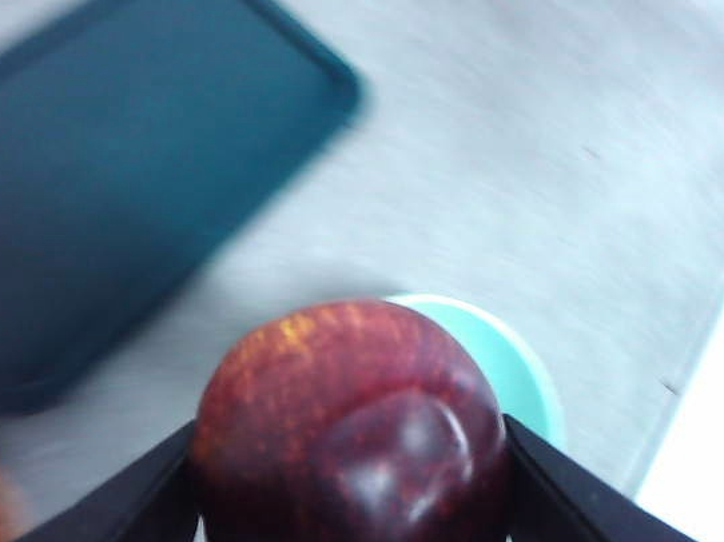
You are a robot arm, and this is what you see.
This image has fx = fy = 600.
> Depth estimate for the green bowl located at [522, 369], please.
A: 17.7 cm
B: 29.0 cm
C: 10.8 cm
B
> Please determine whether the spot at pixel [0, 509] is closer to the camera than the plum located at [350, 455].
A: No
B: Yes
A
> Distance of the plum located at [350, 455] relative to the green bowl located at [522, 369]?
A: 21.6 cm
B: 82.8 cm
C: 52.9 cm
D: 33.8 cm
A
> Who's closer to the camera, the spot at pixel [83, 537] or the spot at pixel [693, 421]?
A: the spot at pixel [693, 421]
B: the spot at pixel [83, 537]
B
> From this vantage point, how far off is the spot at pixel [643, 112]?
A: 72.7 cm
B: 44.1 cm
C: 26.7 cm
B
> Estimate, in the real 3D scene, the distance from the spot at pixel [412, 474] to the spot at pixel [476, 366].
A: 6.2 cm
B: 4.1 cm
C: 2.7 cm
C
> How far from the spot at pixel [693, 421] is the spot at pixel [643, 112]?
A: 31.6 cm
B: 46.1 cm
C: 21.7 cm
C
> how far behind the spot at pixel [412, 474], depth-wise, is the spot at pixel [42, 84]?
A: 23.3 cm
B: 8.1 cm
C: 13.7 cm
D: 4.8 cm
A
